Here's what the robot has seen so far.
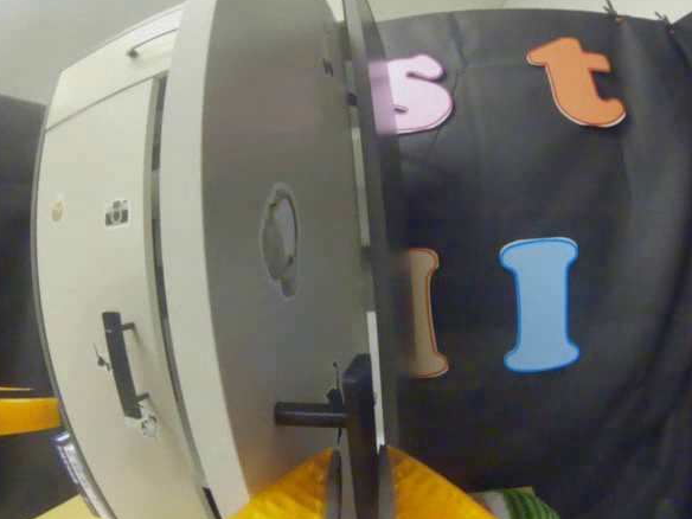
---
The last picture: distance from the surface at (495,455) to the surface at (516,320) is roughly 27.2 cm
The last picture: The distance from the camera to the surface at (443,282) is 53.6 cm.
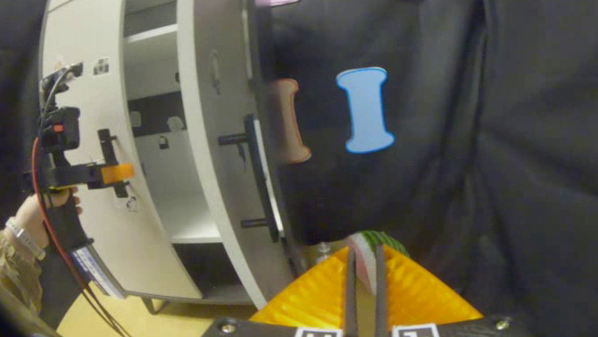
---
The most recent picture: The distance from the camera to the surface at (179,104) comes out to 59.6 cm.
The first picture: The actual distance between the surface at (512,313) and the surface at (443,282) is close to 11.4 cm.
